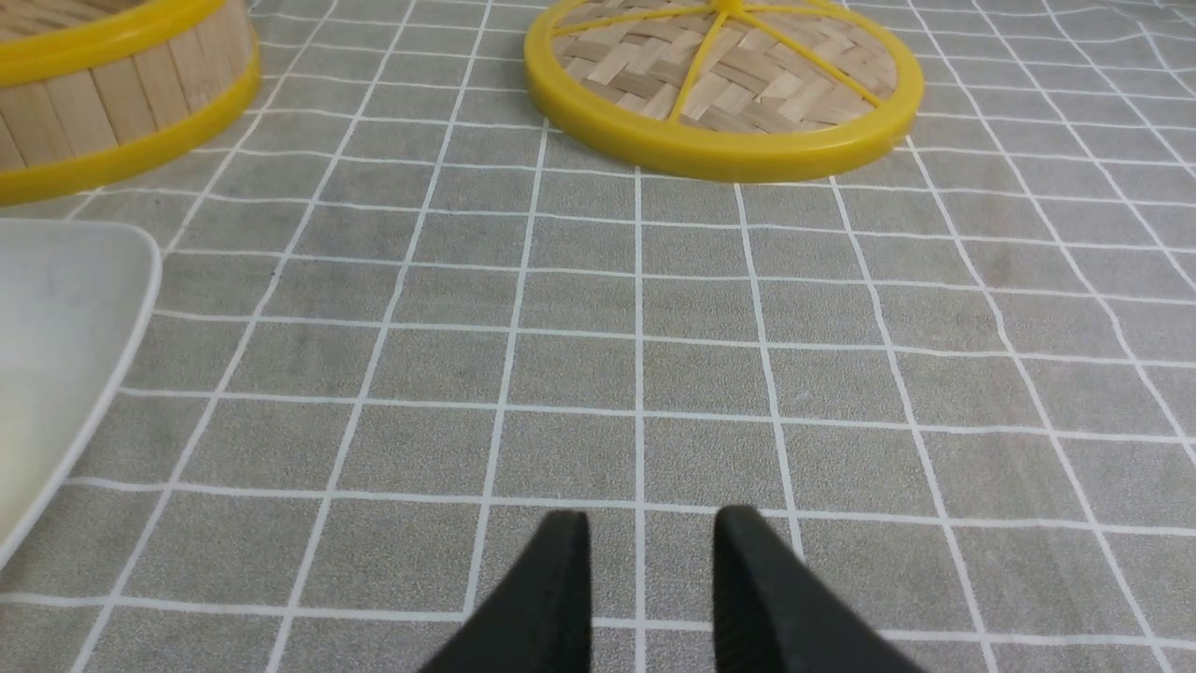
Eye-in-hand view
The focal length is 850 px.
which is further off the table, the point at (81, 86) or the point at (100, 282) the point at (81, 86)
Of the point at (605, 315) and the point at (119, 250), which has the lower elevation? the point at (605, 315)
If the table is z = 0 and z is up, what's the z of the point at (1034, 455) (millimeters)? 0 millimeters
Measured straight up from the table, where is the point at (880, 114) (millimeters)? 18 millimeters
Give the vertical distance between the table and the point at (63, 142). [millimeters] 25 millimeters
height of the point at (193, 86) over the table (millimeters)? 28 millimeters
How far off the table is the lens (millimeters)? 216 millimeters
